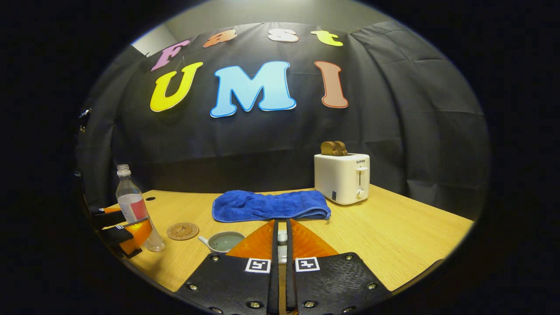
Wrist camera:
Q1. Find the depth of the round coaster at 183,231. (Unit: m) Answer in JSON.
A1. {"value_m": 0.219}

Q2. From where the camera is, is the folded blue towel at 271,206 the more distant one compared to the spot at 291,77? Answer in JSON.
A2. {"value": false}

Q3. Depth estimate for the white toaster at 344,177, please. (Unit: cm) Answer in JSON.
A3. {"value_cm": 36.1}

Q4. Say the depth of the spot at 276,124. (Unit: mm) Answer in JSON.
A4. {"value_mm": 568}

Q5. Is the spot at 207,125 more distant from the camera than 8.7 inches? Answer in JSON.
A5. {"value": true}

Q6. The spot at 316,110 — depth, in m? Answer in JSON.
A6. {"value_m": 0.584}

